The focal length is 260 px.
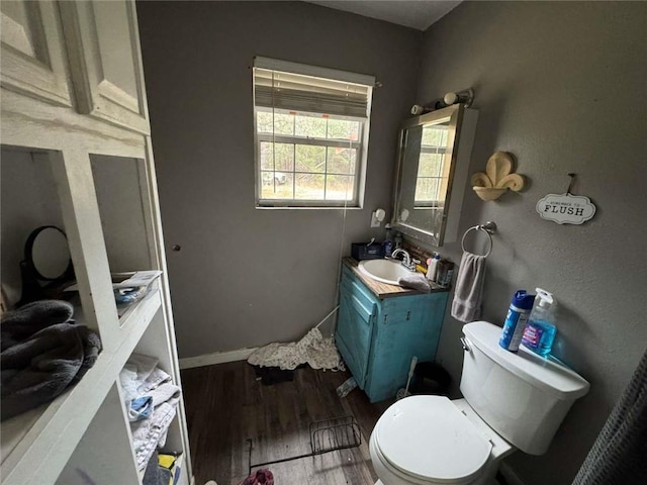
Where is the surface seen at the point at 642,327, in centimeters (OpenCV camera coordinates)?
(102, 27, 83)

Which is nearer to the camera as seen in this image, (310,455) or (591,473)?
(591,473)

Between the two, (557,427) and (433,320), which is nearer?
(557,427)

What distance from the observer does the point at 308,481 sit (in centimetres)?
127

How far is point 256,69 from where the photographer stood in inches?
61.5

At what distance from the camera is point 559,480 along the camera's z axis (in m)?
1.08

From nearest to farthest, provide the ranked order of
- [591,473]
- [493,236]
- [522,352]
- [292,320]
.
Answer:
[591,473] < [522,352] < [493,236] < [292,320]

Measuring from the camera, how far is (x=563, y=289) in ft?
3.40

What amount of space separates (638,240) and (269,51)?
6.17ft

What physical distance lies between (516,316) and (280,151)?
1590 millimetres

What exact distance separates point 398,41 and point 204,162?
1.50m

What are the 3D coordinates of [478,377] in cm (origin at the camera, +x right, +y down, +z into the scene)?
(69, 60, 116)

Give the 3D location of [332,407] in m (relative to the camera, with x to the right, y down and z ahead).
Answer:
(0.05, 1.06, 1.66)

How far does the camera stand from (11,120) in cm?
35

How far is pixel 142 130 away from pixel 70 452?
77 cm

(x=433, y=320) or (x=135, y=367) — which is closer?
(x=135, y=367)

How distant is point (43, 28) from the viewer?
1.31 ft

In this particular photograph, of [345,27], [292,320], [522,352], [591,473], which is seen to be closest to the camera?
[591,473]

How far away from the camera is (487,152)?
4.39ft

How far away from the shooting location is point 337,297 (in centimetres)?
209

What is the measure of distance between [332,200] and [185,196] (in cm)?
98

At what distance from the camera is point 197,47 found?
145cm

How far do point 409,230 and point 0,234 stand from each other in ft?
5.87
